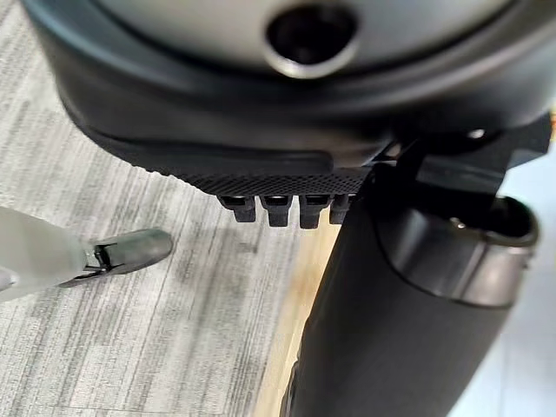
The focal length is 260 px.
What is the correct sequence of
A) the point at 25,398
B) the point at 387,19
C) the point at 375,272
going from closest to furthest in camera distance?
the point at 387,19, the point at 375,272, the point at 25,398

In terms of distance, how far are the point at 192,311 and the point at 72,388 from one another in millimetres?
226

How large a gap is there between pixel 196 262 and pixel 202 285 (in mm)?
46

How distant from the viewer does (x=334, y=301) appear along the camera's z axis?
6.9 cm

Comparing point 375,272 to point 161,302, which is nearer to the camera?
point 375,272

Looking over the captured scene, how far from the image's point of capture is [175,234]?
1.683ft

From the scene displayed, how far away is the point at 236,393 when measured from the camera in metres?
0.527

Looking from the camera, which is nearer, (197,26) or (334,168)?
(197,26)

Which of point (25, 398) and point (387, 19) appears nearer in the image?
point (387, 19)

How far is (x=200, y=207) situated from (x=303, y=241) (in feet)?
0.746

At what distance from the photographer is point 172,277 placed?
50.4cm

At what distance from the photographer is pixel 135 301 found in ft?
1.587

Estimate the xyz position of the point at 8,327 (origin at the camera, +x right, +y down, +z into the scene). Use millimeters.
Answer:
(-458, 173, 417)

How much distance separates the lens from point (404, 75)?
1.69 inches

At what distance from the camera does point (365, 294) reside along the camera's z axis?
0.205 ft

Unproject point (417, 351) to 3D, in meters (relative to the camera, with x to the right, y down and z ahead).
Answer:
(0.029, 0.030, 0.061)

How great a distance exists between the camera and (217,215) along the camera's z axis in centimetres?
54.0

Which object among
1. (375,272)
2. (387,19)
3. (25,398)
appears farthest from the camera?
(25,398)

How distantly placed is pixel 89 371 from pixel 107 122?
0.582 m

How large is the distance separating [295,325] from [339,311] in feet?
1.574

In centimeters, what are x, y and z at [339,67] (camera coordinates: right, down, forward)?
(0.8, -2.5, 4.3)

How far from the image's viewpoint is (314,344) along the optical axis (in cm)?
7.7

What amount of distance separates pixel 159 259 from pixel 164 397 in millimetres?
255
